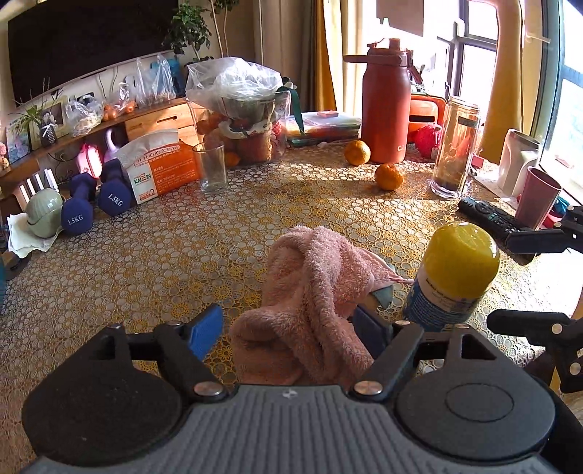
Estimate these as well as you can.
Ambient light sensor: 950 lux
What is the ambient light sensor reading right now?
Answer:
950 lux
How far does the camera sit from the pink towel near (310, 292) (meters)? A rough figure will do.
Answer:
0.19 m
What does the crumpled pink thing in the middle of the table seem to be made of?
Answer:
Soft, fluffy fabric
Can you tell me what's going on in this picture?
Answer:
A robot's black gripper is at a cluttered table with a crumpled pink cloth, oranges, a large red flask, dumbbells and other household things, in a room with curtains and a dark screen.
Compare the depth of the spot at (86, 321) and the remote near (488, 215). Which is farther?
Answer:
the remote near (488, 215)
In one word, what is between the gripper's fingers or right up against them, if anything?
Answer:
Cloth
What distance separates the spot at (67, 309) from the camera (meters)? A rough figure will do.
Answer:
0.25 m
Okay, how far behind the container near (456, 277) does the orange tissue box near (160, 168) sit (meters)? A rough figure will do.
Answer:
0.26 m
